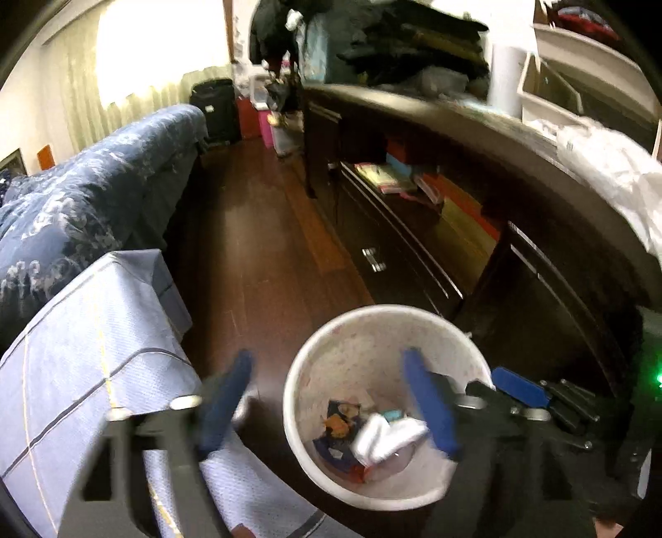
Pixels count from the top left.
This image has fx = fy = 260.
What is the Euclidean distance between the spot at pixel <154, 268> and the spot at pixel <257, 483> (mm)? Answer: Somewhere around 340 mm.
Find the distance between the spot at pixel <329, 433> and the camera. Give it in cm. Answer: 35.0 cm, roughly.
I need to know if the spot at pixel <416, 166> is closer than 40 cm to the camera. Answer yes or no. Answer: no
